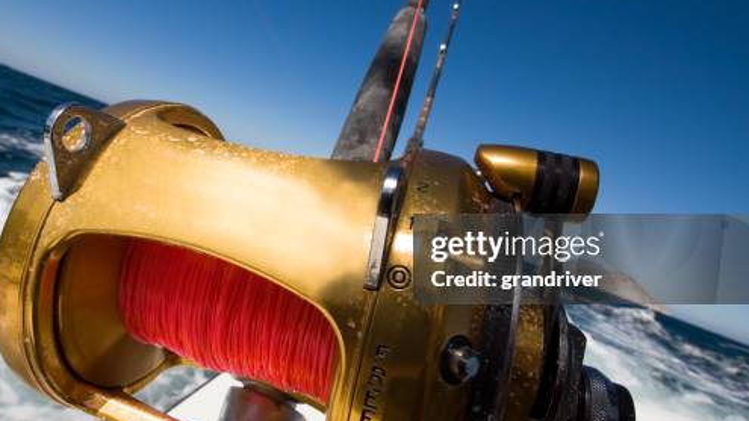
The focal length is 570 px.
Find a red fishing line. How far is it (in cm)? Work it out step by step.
Pixel: (226, 318)
Edges: (121, 271), (335, 367)
Span in pixels = sqrt((335 - 121)^2 + (367 - 271)^2) = 235 px
Real span: about 7.1 cm
Depth = focal length * real span / span in pixels = 570 * 7.1 / 235 = 17.2 cm
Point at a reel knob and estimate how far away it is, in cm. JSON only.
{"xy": [602, 417], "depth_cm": 15.0}
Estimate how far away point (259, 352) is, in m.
0.174
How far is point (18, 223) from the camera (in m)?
0.144
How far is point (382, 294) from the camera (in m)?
0.121
